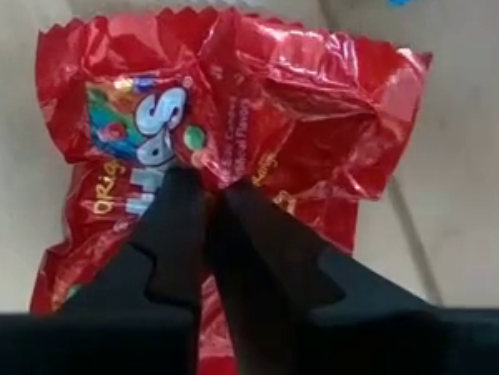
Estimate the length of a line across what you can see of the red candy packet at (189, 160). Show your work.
Physical size ≈ 6.0 cm
Opposite edges: (67, 160), (396, 160)
Size in the image = 396 - 67 = 329 px
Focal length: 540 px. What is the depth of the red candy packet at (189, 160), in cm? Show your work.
Depth = focal length * physical size / size in the image = 540 * 6.0 / 329 = 9.8 cm
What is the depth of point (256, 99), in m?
0.095
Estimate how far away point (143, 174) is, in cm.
10.2
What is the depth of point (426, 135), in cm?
9.6
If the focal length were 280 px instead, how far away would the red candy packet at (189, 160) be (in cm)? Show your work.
Depth = focal length * physical size / size in the image = 280 * 6.0 / 329 = 5.1 cm
